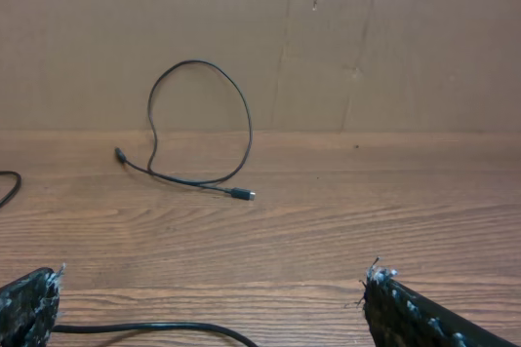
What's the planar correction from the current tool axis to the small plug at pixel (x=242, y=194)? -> 0.034 meters right and 0.137 meters down.
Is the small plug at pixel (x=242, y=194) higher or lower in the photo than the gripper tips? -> Higher.
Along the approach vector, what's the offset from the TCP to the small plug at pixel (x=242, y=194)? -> 0.300 meters.
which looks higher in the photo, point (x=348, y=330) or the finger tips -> The finger tips.
